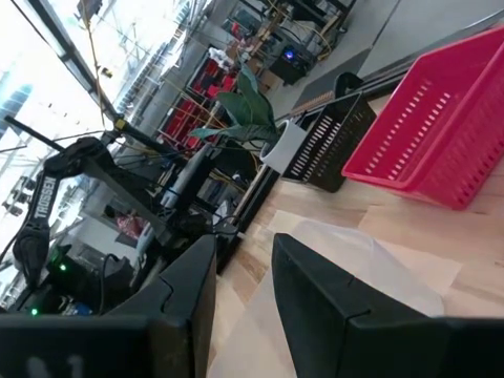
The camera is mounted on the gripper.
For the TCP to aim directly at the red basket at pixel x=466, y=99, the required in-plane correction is 18.2cm right and 3.1cm up.
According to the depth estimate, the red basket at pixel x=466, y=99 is 25.7cm from the camera.
